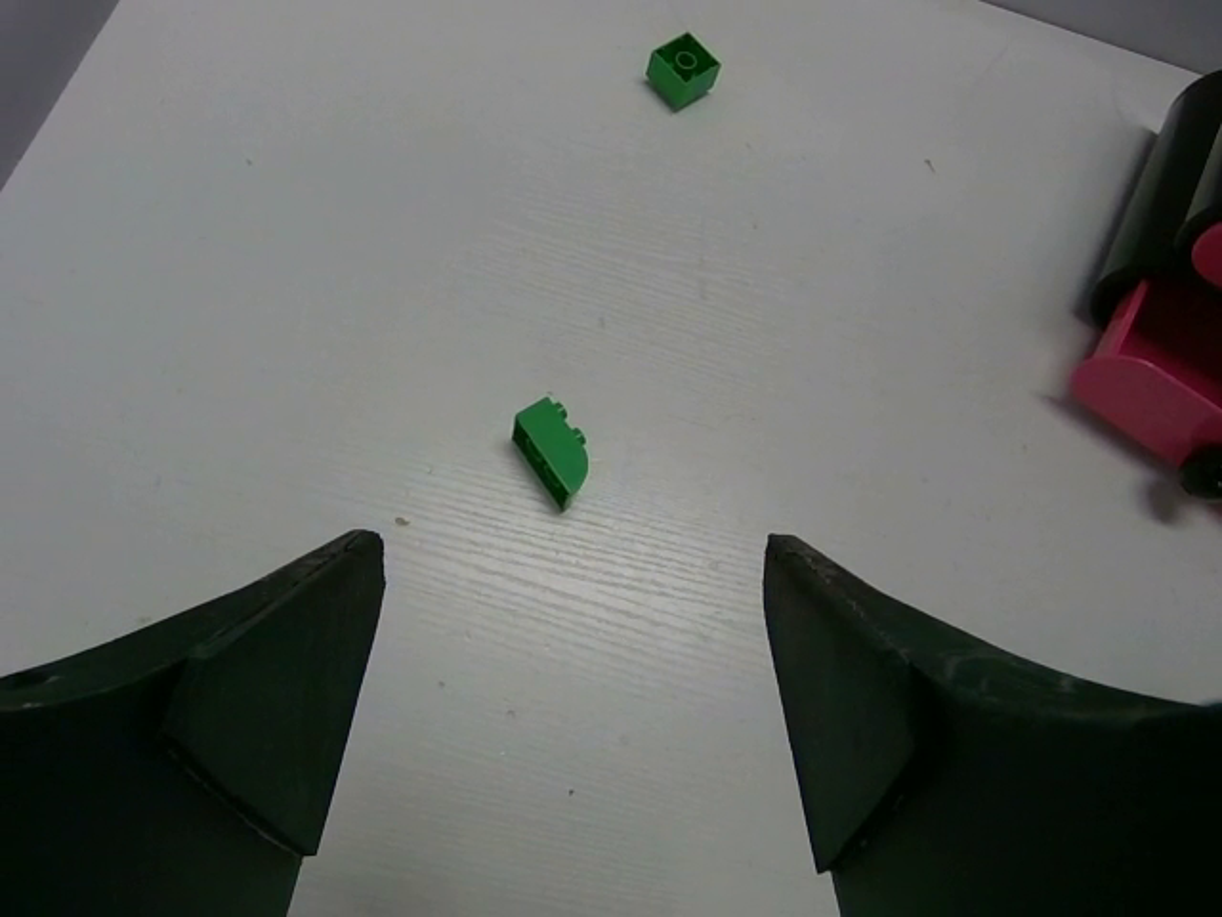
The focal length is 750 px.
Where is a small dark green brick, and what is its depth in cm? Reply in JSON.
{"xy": [680, 75], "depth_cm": 46.1}
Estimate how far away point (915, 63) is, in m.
0.520
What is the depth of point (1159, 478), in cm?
44.2
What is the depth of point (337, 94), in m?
0.437
